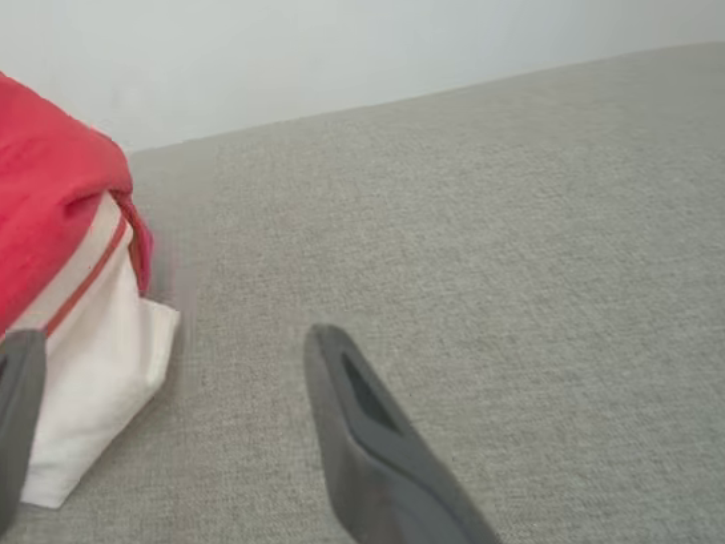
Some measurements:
Farther one, pixel (679, 246) or pixel (589, 438)? I think pixel (679, 246).
Looking at this photo, what's the depth of pixel (426, 44) (millimetres)? Close to 598mm.
Measure pixel (713, 136) to pixel (15, 254), straight line. Give it in millimetres. Just about 313mm.
please estimate depth for pixel (511, 196)
Give it in millimetres. 305mm or so.
Pixel (15, 254) and pixel (713, 136): which is further from the camera? It would be pixel (713, 136).
